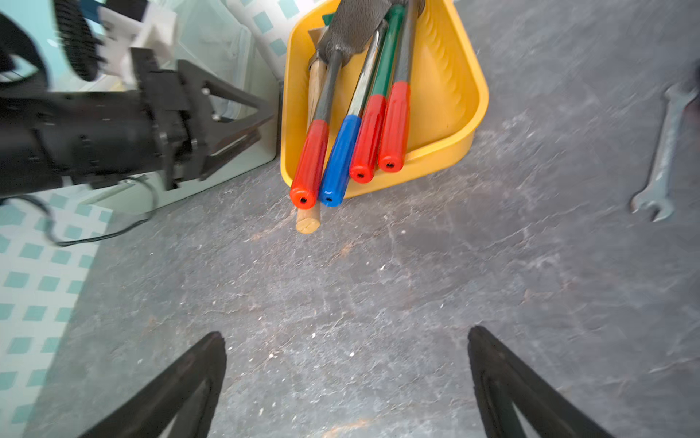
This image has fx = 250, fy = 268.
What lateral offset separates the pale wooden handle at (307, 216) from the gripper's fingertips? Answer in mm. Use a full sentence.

The side offset from the fingertips to the pale wooden handle at (307, 216) works out to 36 mm left.

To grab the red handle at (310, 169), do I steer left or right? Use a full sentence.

Relative to the gripper, the red handle at (310, 169) is on the left.

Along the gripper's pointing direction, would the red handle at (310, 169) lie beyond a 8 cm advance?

Yes

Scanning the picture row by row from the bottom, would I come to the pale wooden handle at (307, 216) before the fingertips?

No.

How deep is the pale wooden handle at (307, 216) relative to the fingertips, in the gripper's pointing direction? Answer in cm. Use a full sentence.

The forward distance from the fingertips along the tool axis to the pale wooden handle at (307, 216) is 14.3 cm.

